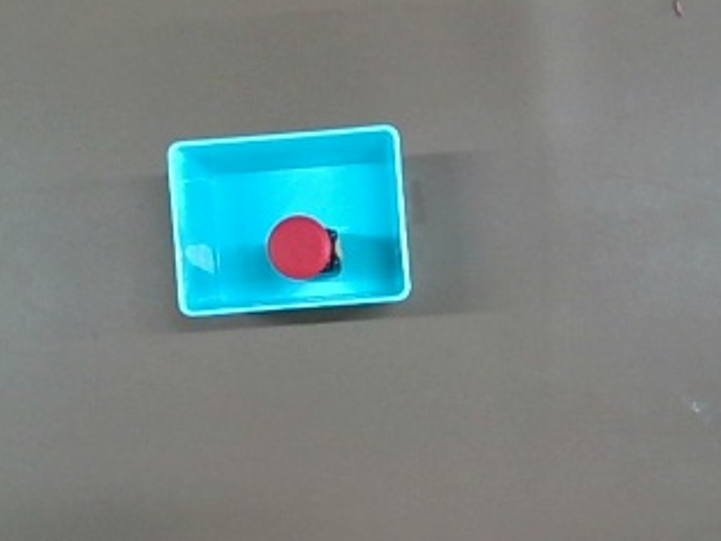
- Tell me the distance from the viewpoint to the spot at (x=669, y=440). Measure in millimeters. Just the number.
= 598
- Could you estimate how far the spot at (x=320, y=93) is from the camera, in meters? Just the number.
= 0.634
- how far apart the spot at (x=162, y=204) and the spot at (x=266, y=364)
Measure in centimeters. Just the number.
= 13.2
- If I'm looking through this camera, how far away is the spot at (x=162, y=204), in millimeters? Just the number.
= 637
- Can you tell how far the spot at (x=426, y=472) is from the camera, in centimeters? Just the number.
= 61.0
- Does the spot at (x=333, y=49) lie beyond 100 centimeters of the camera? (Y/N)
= N
